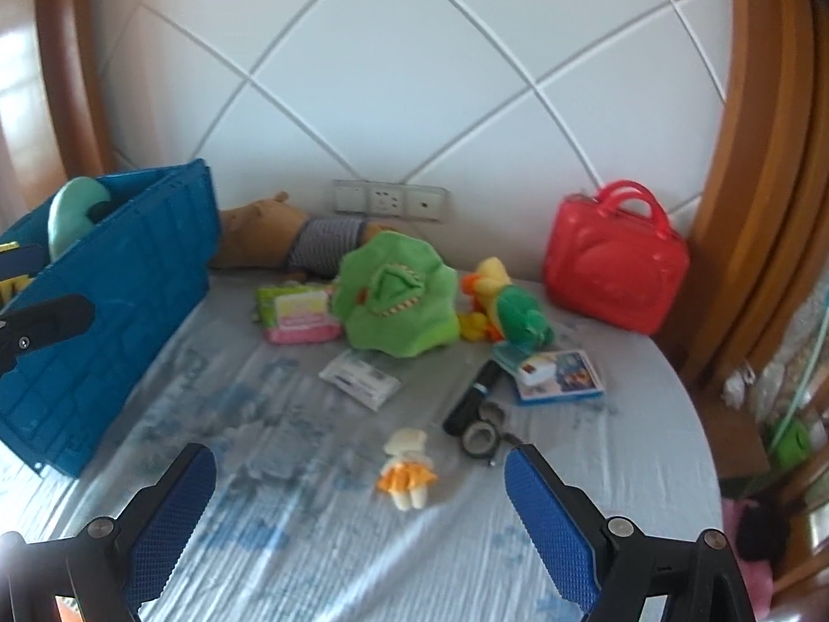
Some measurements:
For my lab report, what is the width of the green plush at <394, 298>?
Roughly 0.206 meters.
Where along the depth axis is the small brown plush at <267, 233>, counting from the camera?
Roughly 0.769 meters.
In three-dimensional space, how far apart are the small brown plush at <267, 233> and the green plush at <394, 298>?
Roughly 0.335 meters.
